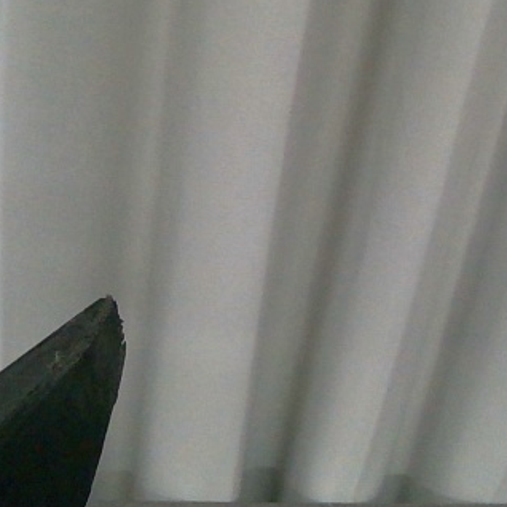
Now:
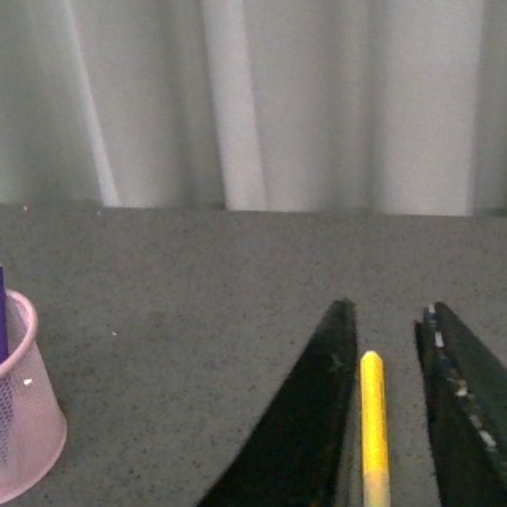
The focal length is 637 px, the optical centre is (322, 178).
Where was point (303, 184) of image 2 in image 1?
hidden
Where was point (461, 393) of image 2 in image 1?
on the gripper
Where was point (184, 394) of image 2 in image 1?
out of view
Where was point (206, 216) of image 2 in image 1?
out of view
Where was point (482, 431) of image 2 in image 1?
on the gripper
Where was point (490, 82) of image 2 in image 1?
[264, 368]
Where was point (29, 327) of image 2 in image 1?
out of view
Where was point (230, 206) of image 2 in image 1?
out of view
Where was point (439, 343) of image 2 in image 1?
on the gripper
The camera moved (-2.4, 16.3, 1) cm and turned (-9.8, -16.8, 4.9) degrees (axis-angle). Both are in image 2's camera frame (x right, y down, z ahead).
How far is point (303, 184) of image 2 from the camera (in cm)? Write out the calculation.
Match in image 1: hidden, so can't triangulate
Estimated depth ≈ 64.9 cm
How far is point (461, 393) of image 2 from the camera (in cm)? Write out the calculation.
Match in image 1: it moves with the camera, so can't triangulate
Estimated depth ≈ 7.6 cm
